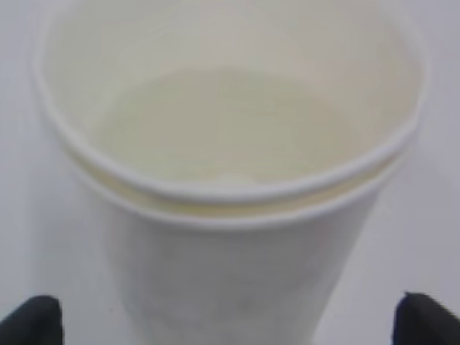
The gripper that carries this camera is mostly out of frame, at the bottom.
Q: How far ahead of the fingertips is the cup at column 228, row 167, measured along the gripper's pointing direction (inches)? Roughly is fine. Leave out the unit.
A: 2
